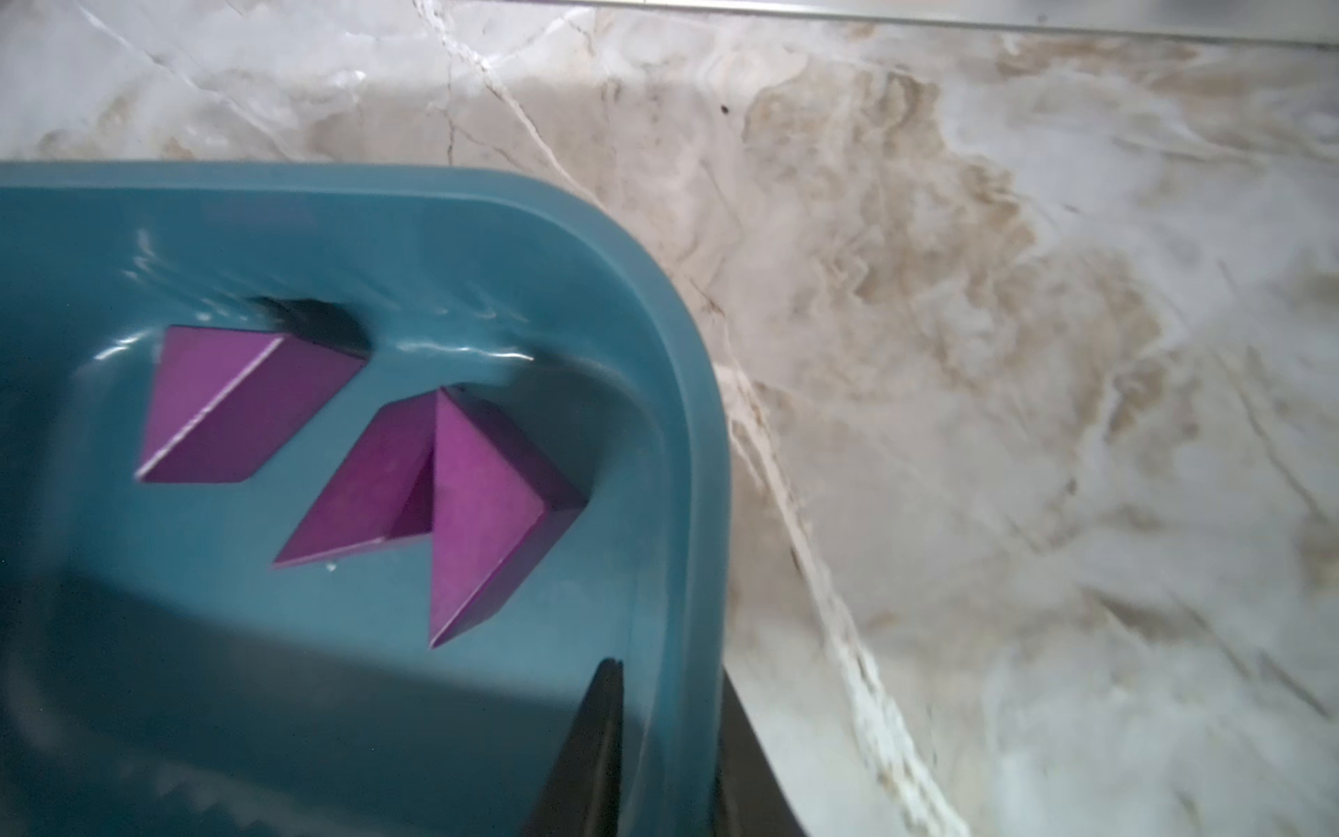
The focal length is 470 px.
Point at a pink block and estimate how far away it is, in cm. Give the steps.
Location: (239, 385)
Edges: (245, 478), (258, 332)
Size in the image = √((258 - 245)² + (478 - 332)²) = 147 px
Actual size ≈ 4.5 cm
Depth = focal length · actual size / size in the image = 470 · 4.5 / 147 = 14.4 cm
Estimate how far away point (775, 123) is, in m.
0.144
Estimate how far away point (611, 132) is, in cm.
15.3
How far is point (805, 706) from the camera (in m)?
0.124
